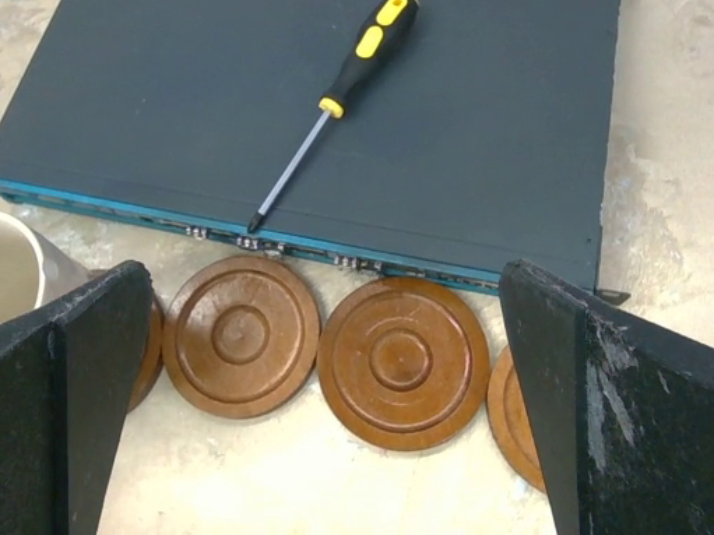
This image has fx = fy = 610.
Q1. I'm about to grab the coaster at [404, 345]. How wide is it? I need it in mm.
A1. ~107 millimeters

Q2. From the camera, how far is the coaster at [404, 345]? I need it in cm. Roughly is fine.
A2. ~39 centimeters

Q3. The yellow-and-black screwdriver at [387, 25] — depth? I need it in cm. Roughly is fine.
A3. ~41 centimeters

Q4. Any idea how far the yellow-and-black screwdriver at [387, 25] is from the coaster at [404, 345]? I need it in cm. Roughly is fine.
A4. ~21 centimeters

